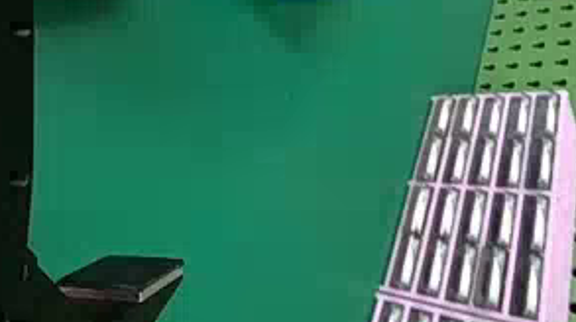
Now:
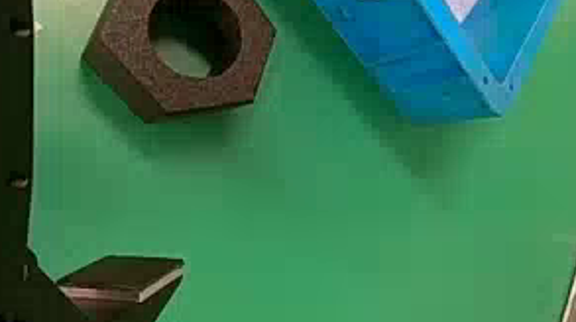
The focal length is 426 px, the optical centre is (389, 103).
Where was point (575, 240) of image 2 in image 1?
[426, 98]
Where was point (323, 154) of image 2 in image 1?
[207, 27]
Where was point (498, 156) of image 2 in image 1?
[360, 31]
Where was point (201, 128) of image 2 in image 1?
[89, 2]
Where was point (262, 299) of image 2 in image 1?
[173, 148]
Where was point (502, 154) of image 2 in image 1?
[363, 29]
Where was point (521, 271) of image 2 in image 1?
[384, 124]
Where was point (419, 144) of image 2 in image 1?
[292, 19]
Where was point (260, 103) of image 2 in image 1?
out of view
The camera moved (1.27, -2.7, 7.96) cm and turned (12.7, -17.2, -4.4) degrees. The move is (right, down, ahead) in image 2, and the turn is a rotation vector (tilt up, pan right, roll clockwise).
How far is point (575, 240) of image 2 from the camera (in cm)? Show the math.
In image 1: (426, 98)
Lens distortion: small
Without the rotation = (426, 98) rotated by (-12.7, 17.2, 4.4) degrees = (562, 206)
Shift in y = 206 - 240 = -34 px
Pixels from centre = 206 - 103 = 103 px
Depth = (focal length * move down - pixels from centre * move ahead) / shift = (426 * (-2.7) - 103 * 7.96) / (-34) = (-1150.2 - 819.88) / (-34) = -1970.08 / (-34) = 57.9 cm
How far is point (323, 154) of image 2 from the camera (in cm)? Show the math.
In image 1: (207, 27)
Lens distortion: small
Without the rotation = (207, 27) rotated by (-12.7, 17.2, 4.4) degrees = (349, 117)
Shift in y = 117 - 154 = -37 px
Pixels from centre = 117 - 103 = 14 px
Depth = (focal length * move down - pixels from centre * move ahead) / shift = (426 * (-2.7) - 14 * 7.96) / (-37) = (-1150.2 - 111.44) / (-37) = -1261.64 / (-37) = 34.1 cm
